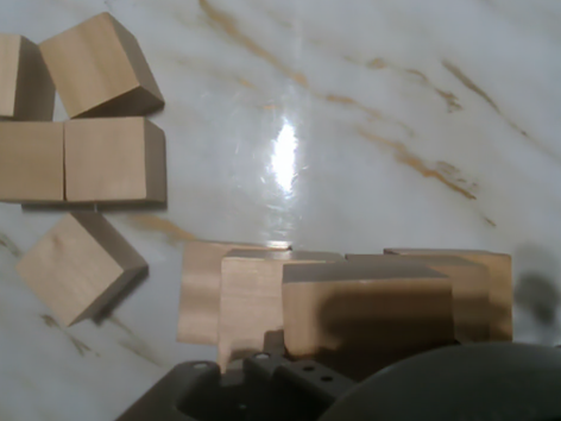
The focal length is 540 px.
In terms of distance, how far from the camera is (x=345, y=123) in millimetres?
363

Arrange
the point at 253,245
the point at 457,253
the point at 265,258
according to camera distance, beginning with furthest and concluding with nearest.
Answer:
the point at 253,245, the point at 457,253, the point at 265,258

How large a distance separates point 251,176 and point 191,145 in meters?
0.046

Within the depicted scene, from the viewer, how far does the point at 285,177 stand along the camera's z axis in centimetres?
36.4

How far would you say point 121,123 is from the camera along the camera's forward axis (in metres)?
0.319

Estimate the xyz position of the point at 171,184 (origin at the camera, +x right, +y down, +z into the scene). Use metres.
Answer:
(-0.075, -0.018, 0.367)

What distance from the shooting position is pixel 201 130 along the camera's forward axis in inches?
14.45

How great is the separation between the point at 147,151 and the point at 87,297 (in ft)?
0.310

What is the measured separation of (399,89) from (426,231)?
3.77 inches

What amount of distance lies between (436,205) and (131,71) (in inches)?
8.33

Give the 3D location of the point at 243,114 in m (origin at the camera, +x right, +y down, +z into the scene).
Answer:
(-0.026, -0.065, 0.366)

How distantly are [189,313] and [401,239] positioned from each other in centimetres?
14.8

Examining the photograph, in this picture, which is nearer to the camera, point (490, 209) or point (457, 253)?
point (457, 253)

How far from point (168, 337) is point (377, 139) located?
0.194 meters

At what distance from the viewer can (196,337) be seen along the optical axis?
0.305 meters

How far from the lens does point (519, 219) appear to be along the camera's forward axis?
357 mm

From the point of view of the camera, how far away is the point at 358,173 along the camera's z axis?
0.362m

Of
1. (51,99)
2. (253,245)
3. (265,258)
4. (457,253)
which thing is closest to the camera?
(265,258)

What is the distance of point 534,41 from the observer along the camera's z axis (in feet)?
1.179

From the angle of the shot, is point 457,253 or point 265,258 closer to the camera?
point 265,258

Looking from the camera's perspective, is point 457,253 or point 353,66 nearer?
point 457,253

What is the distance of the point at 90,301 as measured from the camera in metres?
0.316

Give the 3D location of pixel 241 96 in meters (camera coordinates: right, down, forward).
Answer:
(-0.026, -0.077, 0.366)
